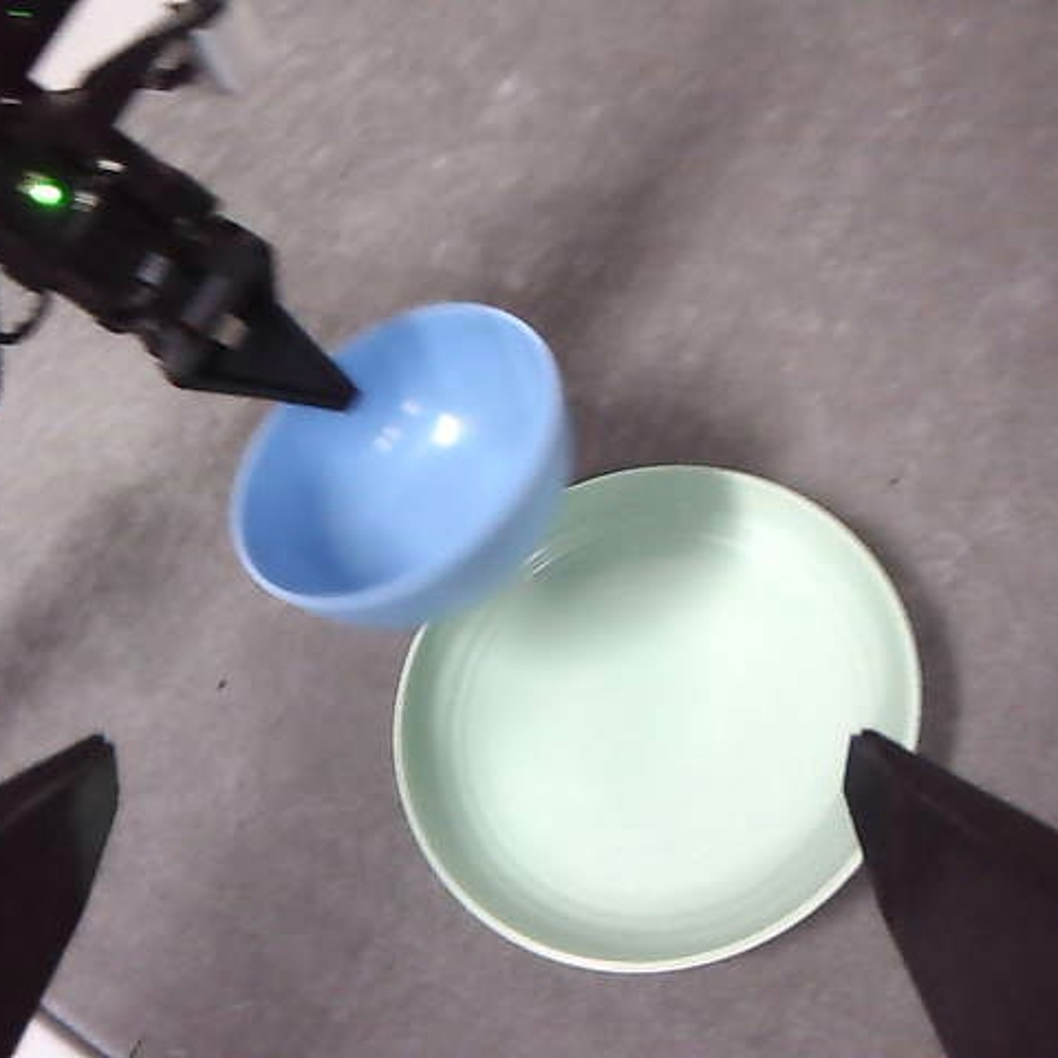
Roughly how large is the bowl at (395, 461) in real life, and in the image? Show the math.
True size ≈ 13.3 cm
Edges: (277, 596), (548, 350)
Size in pixels = √((548 − 277)² + (596 − 350)²) = 366 px
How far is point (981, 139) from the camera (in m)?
0.475
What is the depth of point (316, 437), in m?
0.419
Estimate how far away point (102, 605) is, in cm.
53.9
